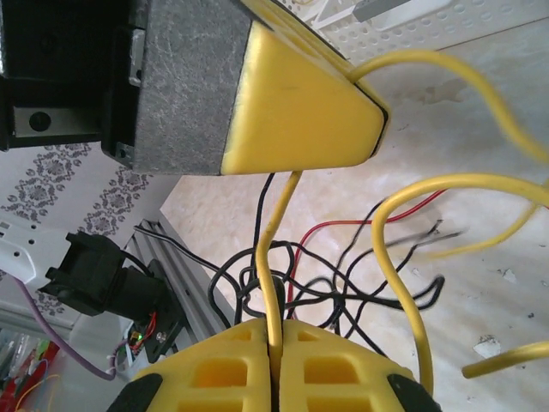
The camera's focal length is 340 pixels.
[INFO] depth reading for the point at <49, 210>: 67 centimetres
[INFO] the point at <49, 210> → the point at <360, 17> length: 66 centimetres
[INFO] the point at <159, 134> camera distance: 9 centimetres
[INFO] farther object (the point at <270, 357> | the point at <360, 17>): the point at <360, 17>
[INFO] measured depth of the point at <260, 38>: 7 centimetres
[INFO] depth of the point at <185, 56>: 8 centimetres
